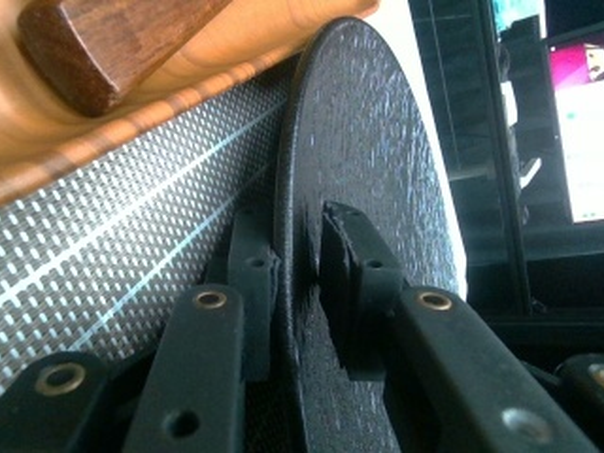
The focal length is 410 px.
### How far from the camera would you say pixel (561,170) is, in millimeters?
about 1579 millimeters

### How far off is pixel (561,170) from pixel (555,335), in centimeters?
about 64.9 centimeters

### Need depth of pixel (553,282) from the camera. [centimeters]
about 146.5 centimeters

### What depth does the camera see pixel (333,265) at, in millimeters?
about 89 millimeters

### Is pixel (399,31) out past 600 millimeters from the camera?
nope

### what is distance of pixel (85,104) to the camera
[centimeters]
about 5.9 centimeters

